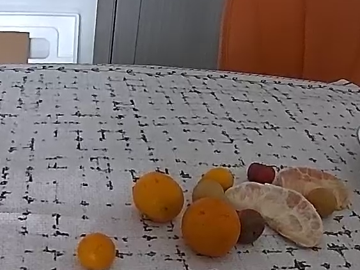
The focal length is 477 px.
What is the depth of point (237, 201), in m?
0.392
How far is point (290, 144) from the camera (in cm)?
51.1
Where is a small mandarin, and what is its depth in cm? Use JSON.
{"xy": [95, 250], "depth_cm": 31.1}
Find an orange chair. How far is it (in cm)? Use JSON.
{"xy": [308, 25], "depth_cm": 97.6}
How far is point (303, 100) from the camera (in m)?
0.630
